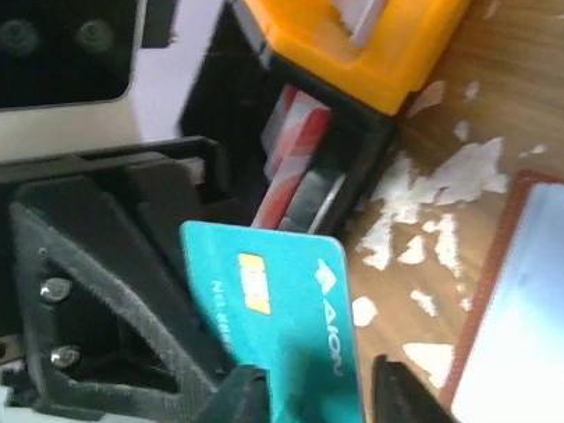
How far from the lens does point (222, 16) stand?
1.244 ft

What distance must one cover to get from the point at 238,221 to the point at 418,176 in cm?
12.6

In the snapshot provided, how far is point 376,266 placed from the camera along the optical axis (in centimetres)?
28.6

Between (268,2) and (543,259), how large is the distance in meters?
0.210

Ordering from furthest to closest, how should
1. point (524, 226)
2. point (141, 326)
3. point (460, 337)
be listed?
1. point (460, 337)
2. point (524, 226)
3. point (141, 326)

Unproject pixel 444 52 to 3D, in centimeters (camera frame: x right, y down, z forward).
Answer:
(8.3, -8.1, 27.0)

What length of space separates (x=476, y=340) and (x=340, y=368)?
144 millimetres

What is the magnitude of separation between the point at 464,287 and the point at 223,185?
11.0 cm

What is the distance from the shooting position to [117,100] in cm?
16.3

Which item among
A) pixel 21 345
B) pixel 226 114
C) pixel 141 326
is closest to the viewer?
pixel 141 326

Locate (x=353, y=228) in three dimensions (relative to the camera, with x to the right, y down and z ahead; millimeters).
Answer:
(42, 10, 315)

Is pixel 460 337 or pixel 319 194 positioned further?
pixel 319 194

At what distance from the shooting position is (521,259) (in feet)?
0.626

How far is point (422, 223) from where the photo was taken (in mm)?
260

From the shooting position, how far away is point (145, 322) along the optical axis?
123 millimetres

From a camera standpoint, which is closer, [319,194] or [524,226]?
[524,226]

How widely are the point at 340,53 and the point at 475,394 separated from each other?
16.5 cm

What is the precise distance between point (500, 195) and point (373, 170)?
9.8 cm

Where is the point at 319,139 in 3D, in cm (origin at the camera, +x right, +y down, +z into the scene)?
(1.9, -3.7, 27.8)

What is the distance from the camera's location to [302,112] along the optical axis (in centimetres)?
36.2

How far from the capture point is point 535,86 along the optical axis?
0.212 metres

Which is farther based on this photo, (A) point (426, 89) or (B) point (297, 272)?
(A) point (426, 89)

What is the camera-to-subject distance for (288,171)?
290 mm
